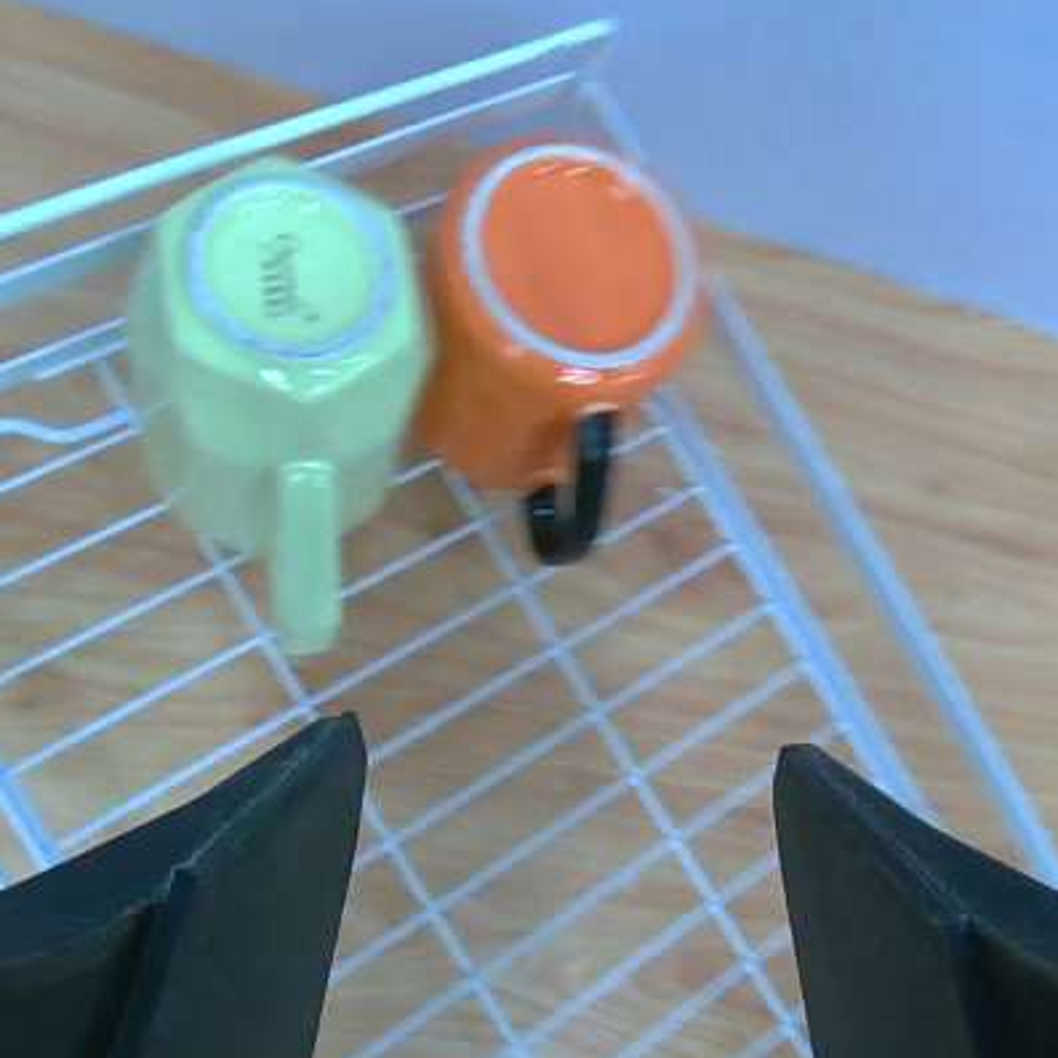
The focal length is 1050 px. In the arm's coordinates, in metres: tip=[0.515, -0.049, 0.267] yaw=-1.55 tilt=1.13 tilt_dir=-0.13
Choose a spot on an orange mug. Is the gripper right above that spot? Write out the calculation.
Orange mug: at (563, 257)
Where the gripper would land: (362, 823)
Offset right in the picture: about 0.030 m
Offset up in the picture: about 0.153 m
Picture right, in the arm's axes = (cos(yaw), sin(yaw)) = (cos(-1.55), sin(-1.55)) = (0.021, -1.000)
Picture up, in the arm's axes = (-sin(yaw), cos(yaw)) = (1.000, 0.021)
Move = offset right * picture right + offset up * picture up = 0.030 * (0.021, -1.000) + 0.153 * (1.000, 0.021) = (0.154, -0.027) m
New position = tip + move = (0.515, -0.049) + (0.154, -0.027) = (0.669, -0.076) m
Distance to move = sqrt(0.154^2 + (-0.027)^2) = 0.156 m
Lined up (within 0.02 m)? 0.156 >= 0.02, so no
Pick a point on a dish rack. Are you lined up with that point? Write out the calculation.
Dish rack: at (563, 1048)
Where the gripper would land: (362, 823)
Offset right in the picture: about 0.080 m
Offset up in the picture: about -0.081 m
Picture right, in the arm's axes = (cos(yaw), sin(yaw)) = (cos(-1.55), sin(-1.55)) = (0.021, -1.000)
Picture up, in the arm's axes = (-sin(yaw), cos(yaw)) = (1.000, 0.021)
Move = offset right * picture right + offset up * picture up = 0.080 * (0.021, -1.000) + (-0.081) * (1.000, 0.021) = (-0.079, -0.082) m
New position = tip + move = (0.515, -0.049) + (-0.079, -0.082) = (0.436, -0.131) m
Distance to move = sqrt((-0.079)^2 + (-0.082)^2) = 0.114 m
Lined up (within 0.02 m)? 0.114 >= 0.02, so no
